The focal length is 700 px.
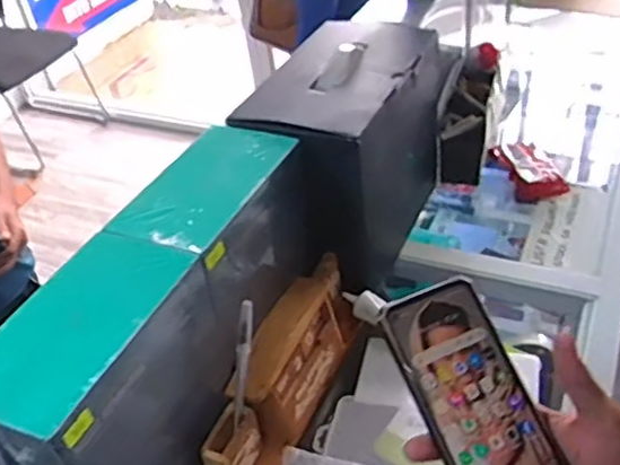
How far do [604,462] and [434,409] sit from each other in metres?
0.11

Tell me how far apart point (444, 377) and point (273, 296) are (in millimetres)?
213

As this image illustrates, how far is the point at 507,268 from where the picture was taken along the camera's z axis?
0.71 meters

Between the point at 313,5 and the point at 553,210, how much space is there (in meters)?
0.87

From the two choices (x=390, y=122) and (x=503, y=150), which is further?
(x=503, y=150)

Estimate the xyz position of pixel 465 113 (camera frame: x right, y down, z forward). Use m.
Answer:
(0.180, -0.138, 0.799)

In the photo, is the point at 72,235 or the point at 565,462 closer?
the point at 565,462

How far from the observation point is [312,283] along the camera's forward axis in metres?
0.64

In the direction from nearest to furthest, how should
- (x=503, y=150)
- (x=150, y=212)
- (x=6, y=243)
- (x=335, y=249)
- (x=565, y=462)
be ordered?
1. (x=565, y=462)
2. (x=150, y=212)
3. (x=335, y=249)
4. (x=503, y=150)
5. (x=6, y=243)

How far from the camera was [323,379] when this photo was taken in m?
0.62

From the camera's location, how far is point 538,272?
694 mm

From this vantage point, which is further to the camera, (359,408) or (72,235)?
(72,235)

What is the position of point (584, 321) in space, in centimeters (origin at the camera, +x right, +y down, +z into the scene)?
(27.5, 8.9, 68.7)

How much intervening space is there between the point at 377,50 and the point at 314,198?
17.9 cm

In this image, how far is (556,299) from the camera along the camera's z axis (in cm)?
69.4

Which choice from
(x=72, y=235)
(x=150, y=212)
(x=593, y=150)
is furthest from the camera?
(x=72, y=235)

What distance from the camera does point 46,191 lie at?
107.14 inches

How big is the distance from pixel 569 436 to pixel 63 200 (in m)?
2.46

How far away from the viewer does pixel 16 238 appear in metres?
1.09

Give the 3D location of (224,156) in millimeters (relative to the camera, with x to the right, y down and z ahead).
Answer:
(-71, -63, 578)

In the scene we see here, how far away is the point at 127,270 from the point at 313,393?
7.75 inches

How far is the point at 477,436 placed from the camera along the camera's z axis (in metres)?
0.46

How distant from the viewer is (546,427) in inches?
18.28
